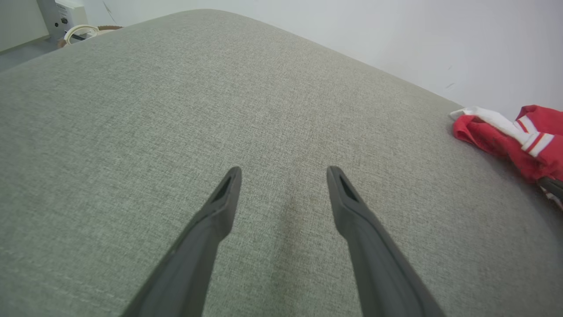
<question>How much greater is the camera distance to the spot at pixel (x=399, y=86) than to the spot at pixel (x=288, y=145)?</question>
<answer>0.149 metres</answer>
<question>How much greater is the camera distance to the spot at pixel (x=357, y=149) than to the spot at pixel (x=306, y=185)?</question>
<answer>0.033 metres</answer>
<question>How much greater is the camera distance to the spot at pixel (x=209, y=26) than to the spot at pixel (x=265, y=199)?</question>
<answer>0.154 metres</answer>
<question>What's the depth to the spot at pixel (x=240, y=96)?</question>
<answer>0.198 metres</answer>
